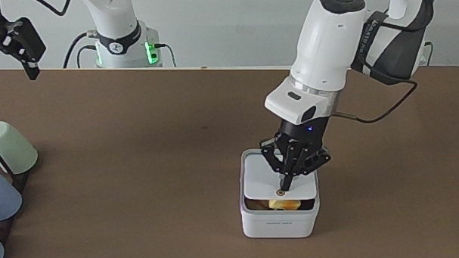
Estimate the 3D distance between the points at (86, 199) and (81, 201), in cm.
1.2
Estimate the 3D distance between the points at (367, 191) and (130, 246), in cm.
51.8
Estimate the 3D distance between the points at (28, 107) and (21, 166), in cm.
21.6
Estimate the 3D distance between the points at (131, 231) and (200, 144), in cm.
26.2
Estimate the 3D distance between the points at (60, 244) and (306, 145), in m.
0.55
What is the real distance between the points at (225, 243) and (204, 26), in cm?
120.3
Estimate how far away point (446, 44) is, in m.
2.04
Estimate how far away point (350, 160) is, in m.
1.08
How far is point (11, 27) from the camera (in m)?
0.63
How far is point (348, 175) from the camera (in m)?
1.05
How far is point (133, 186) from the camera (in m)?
1.02
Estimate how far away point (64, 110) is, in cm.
115.0
